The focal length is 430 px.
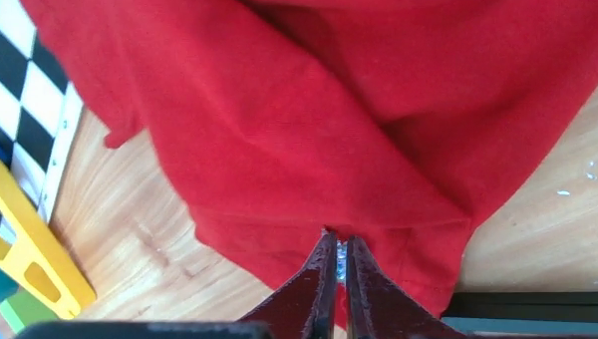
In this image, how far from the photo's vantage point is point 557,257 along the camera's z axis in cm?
15.5

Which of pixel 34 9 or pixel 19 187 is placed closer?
pixel 34 9

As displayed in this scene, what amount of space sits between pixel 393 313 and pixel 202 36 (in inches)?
4.63

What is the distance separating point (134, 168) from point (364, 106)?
17.4 centimetres

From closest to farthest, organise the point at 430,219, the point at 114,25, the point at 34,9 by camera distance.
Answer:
1. the point at 430,219
2. the point at 114,25
3. the point at 34,9

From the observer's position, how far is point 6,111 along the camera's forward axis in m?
0.34

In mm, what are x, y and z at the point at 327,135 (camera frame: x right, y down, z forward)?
(11, -12, 158)

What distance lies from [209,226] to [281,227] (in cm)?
3.7

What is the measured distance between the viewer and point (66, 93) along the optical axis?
0.961 ft

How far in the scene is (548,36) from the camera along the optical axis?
0.13 m

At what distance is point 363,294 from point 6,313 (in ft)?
1.37

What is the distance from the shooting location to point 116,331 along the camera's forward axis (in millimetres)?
35

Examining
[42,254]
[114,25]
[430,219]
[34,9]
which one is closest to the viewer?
[430,219]

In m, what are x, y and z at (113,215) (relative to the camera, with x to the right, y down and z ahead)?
(-0.126, 0.032, 0.308)

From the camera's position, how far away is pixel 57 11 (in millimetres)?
268

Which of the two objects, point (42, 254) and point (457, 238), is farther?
point (42, 254)

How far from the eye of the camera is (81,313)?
37.8 cm

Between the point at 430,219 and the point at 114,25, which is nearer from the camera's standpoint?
the point at 430,219

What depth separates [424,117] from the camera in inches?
6.20

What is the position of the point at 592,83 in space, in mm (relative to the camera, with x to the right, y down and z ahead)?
(87, -26, 120)

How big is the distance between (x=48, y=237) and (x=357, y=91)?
0.29 meters

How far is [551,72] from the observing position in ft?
0.42

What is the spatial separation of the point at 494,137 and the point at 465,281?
0.07 metres
